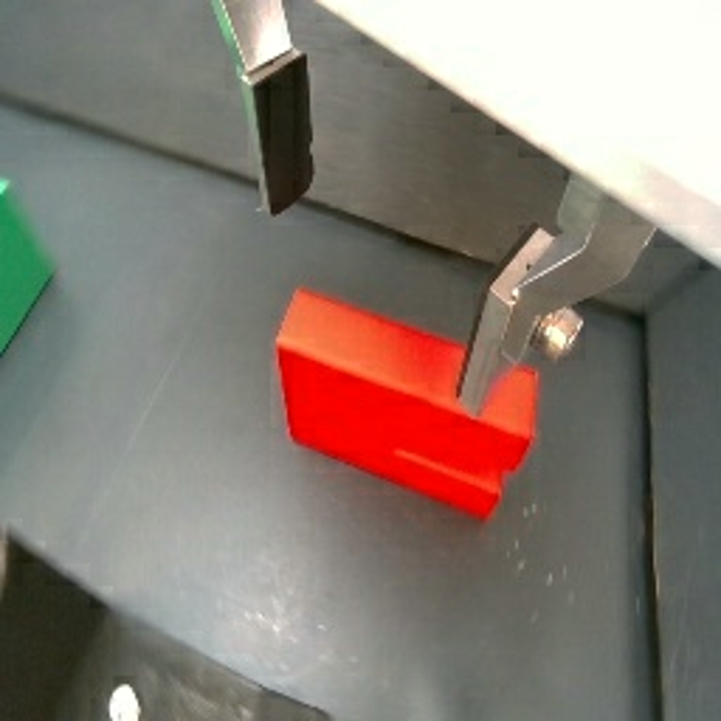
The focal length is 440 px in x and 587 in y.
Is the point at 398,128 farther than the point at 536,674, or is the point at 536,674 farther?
the point at 398,128

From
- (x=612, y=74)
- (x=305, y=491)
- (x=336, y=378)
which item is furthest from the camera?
(x=305, y=491)

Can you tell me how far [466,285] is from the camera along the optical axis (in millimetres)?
273

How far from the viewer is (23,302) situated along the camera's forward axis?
0.828ft

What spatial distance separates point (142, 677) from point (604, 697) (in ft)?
0.609

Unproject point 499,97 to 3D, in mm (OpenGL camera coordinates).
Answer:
(26, 35, -78)

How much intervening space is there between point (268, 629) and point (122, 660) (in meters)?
0.058

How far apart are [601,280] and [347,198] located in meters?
0.208

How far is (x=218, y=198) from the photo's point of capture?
11.95 inches

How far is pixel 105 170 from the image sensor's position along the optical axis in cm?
31.4

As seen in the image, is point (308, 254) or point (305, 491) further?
point (308, 254)

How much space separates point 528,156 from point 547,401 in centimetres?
10.7

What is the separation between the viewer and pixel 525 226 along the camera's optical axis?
26.1cm

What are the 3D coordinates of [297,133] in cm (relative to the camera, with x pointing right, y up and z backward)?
(-1.8, 5.5, -14.2)

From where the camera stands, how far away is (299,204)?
30.2 cm

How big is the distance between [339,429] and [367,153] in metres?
0.146

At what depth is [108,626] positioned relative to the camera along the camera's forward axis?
179 mm

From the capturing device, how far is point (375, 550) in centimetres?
20.2

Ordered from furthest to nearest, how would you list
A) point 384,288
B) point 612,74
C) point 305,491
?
point 384,288 > point 305,491 > point 612,74

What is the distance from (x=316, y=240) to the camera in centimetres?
28.7

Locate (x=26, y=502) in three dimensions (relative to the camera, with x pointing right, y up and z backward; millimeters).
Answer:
(-155, -51, -208)

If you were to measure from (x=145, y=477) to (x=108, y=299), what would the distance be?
9.6cm

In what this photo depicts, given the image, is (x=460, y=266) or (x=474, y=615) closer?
(x=474, y=615)
